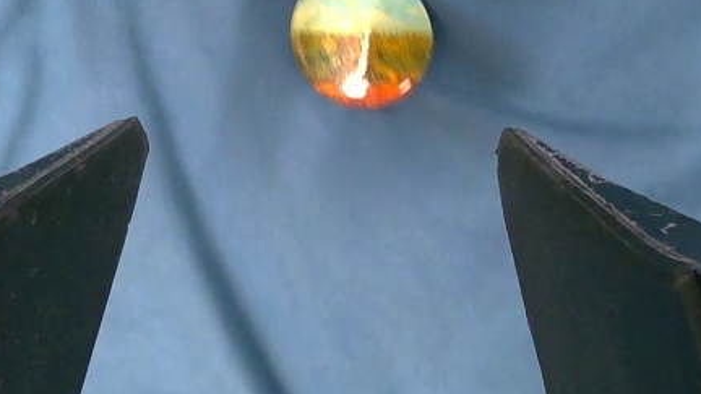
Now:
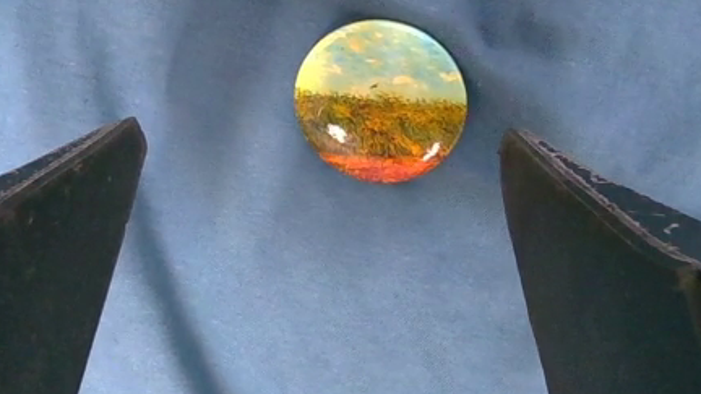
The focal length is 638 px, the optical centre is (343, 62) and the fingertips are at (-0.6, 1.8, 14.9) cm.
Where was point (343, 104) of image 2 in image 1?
[330, 40]
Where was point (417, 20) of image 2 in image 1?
out of view
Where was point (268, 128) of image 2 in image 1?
[271, 65]
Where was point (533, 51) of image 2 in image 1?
out of view
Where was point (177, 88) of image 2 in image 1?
[195, 35]
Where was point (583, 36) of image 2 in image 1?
out of view
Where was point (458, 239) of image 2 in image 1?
[437, 159]
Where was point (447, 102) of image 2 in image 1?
[415, 33]
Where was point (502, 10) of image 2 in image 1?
out of view
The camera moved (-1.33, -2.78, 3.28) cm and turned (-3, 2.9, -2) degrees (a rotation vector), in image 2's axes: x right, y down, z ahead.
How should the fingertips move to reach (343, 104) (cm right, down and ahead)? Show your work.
In image 1: (330, 40)
Lens distortion: small
Corrected for the turn = (330, 40) rotated by (3, -2.9, 2) degrees = (299, 5)
Disparity in y = 5 - 104 = -99 px
Pixels from centre = 5 - 62 = -57 px
Depth = (focal length × move down - pixels from centre × move ahead) / disparity = (638 × (-2.78) - (-57) × 3.28) / (-99) = (-1773.64 - (-186.96)) / (-99) = -1586.68 / (-99) = 16.0 cm
Right of the camera = (x - centre x) × depth / focal length = (343 - 343) × 16.0 / 638 = 0.0 cm
Down from the camera = (y - centre y) × depth / focal length = (104 - 62) × 16.0 / 638 = 1.1 cm
From the fingertips = (right, down, depth) - fingertips = (0.0, 1.1, 16.0) - (-0.6, 1.8, 14.9) = (0.6, -0.7, 1.1) cm
Between the fingers? maybe
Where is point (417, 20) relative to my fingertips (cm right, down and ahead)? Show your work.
In image 1: out of view, so can't triangulate
Estimated depth ≈ 15.9 cm
Right of the camera = (x - centre x) × depth / focal length = (417 - 343) × 15.9 / 638 = 1.8 cm
Down from the camera = (y - centre y) × depth / focal length = (20 - 62) × 15.9 / 638 = -1.0 cm
From the fingertips = (right, down, depth) - fingertips = (1.8, -1.0, 15.9) - (-0.6, 1.8, 14.9) = (2.4, -2.8, 1.0) cm
Between the fingers? no
